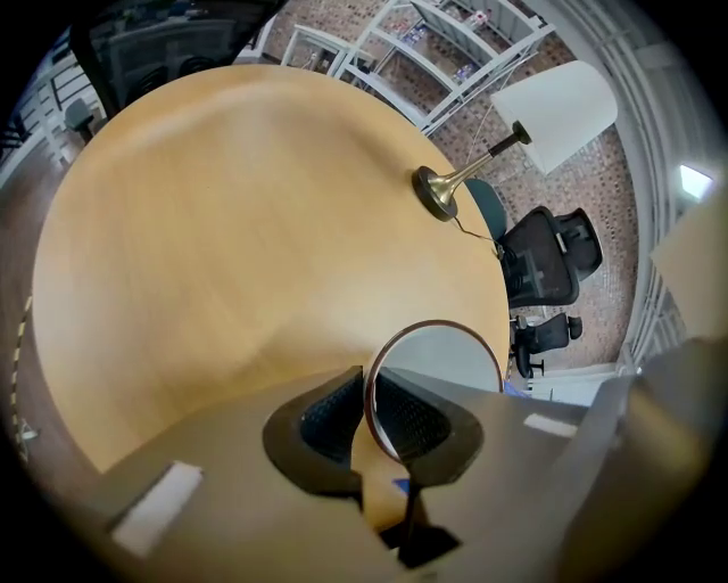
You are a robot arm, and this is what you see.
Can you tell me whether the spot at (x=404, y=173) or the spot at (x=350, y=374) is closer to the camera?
The spot at (x=350, y=374).
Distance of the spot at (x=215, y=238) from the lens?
Approximately 11.1 centimetres.
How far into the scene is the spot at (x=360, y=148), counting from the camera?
Approximately 24.5 centimetres.
